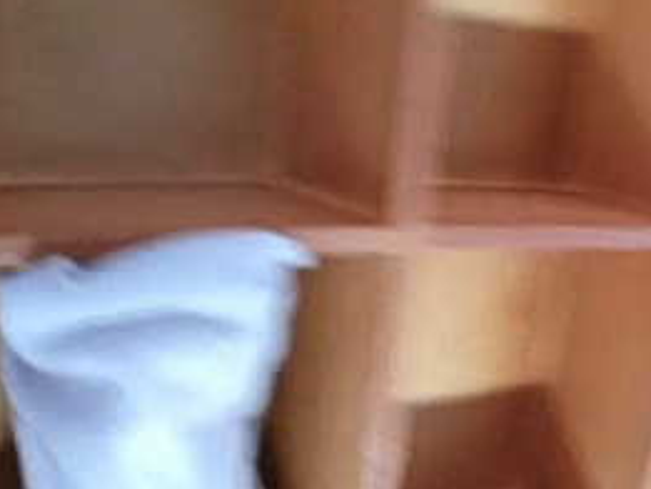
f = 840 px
The distance between the camera and pixel (335,283) comes out to 152 mm.
Of pixel (63,190) and pixel (26,225), the one in front from the camera's view is pixel (26,225).
Of pixel (76,422) and pixel (425,285), the one with the larger depth is pixel (425,285).
